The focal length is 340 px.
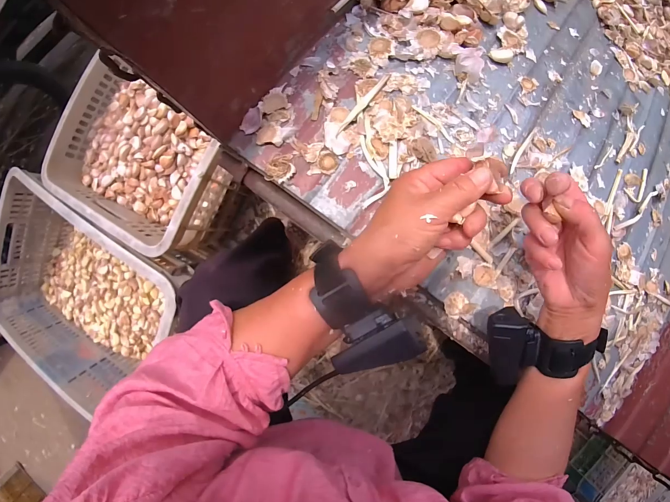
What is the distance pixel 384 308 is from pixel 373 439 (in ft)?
0.806

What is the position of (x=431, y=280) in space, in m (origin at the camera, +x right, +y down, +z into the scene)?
(0.089, 0.027, 0.302)

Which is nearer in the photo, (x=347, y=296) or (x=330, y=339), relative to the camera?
(x=347, y=296)

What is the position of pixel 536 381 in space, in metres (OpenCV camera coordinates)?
(0.171, 0.111, 0.235)

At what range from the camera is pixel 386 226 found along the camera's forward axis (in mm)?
222

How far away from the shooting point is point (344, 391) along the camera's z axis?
0.593m

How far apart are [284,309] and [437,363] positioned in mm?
504

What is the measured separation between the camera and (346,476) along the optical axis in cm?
23.7

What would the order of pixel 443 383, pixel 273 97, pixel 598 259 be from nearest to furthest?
1. pixel 598 259
2. pixel 273 97
3. pixel 443 383

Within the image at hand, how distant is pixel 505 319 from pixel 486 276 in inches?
2.38

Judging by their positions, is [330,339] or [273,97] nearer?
[330,339]

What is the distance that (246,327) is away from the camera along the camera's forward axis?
241 millimetres

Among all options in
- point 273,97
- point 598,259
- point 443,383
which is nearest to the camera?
point 598,259

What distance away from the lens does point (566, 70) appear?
316 millimetres

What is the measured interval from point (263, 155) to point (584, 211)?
27.5 cm

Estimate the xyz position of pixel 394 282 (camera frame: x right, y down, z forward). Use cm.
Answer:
(4.1, 2.2, 23.3)

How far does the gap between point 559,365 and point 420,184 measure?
0.616 ft

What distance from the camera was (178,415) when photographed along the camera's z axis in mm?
196

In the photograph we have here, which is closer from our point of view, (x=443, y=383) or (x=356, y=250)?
(x=356, y=250)

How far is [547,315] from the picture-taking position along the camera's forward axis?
24.0 centimetres

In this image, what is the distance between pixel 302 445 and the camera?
13.66 inches

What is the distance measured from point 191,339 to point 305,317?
0.095m

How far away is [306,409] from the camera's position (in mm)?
594
